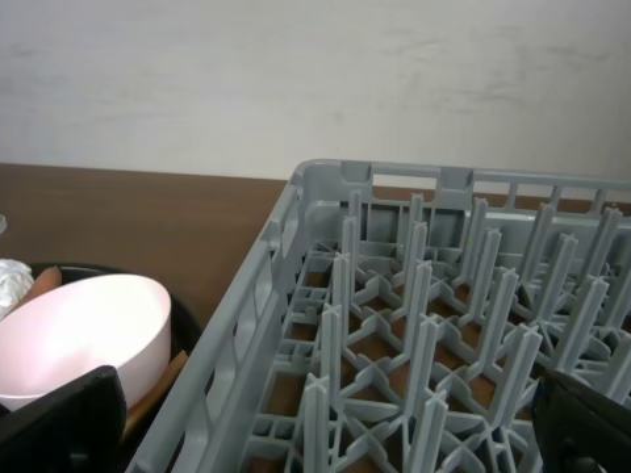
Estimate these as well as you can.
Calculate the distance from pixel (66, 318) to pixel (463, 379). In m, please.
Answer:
Approximately 0.293 metres.
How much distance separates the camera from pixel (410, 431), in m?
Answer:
Approximately 0.257 metres.
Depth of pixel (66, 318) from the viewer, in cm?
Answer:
Approximately 32.2 centimetres.
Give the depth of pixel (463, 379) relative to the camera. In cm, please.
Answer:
Approximately 29.1 centimetres.
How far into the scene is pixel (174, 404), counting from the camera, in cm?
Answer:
Approximately 17.4 centimetres.
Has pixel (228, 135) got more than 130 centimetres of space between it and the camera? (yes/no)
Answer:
No.
